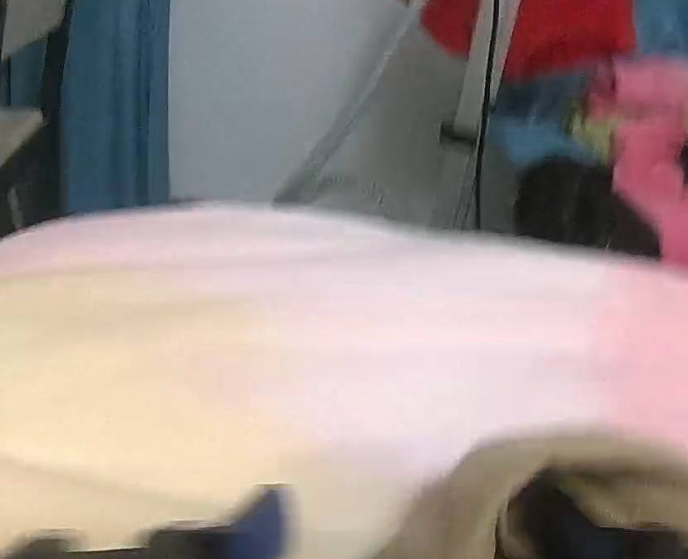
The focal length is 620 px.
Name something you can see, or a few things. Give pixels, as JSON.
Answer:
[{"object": "tan garment", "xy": [584, 486]}]

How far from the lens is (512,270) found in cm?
22.3

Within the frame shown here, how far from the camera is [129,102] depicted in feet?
4.174

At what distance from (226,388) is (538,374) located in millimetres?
96

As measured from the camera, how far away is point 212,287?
0.204m

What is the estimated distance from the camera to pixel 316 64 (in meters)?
1.272

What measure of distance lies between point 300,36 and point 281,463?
4.043 ft

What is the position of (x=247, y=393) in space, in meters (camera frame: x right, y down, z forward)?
(-0.027, 0.031, 0.170)

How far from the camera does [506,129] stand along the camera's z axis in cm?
104.6

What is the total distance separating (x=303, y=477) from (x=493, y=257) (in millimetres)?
118

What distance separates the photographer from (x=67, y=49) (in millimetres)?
1187

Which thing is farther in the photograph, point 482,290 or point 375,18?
point 375,18

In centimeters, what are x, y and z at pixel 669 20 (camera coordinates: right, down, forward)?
(62.9, -54.3, 105.3)

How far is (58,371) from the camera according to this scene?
16.9cm

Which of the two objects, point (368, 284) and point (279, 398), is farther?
point (368, 284)

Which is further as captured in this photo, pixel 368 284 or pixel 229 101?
pixel 229 101

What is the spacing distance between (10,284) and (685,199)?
3.040 feet

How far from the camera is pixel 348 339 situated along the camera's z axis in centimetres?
19.0
